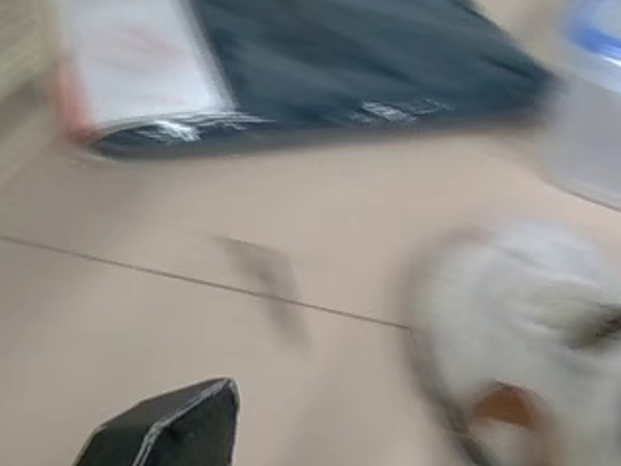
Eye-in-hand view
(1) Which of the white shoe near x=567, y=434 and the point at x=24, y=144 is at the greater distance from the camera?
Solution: The point at x=24, y=144.
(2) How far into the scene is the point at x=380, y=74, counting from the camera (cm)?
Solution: 36.7cm.
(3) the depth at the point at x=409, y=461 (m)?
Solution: 0.215m.
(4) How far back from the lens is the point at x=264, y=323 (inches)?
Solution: 10.3in.
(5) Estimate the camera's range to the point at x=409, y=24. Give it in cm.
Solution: 41.3cm.
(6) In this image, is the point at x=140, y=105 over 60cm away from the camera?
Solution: No.
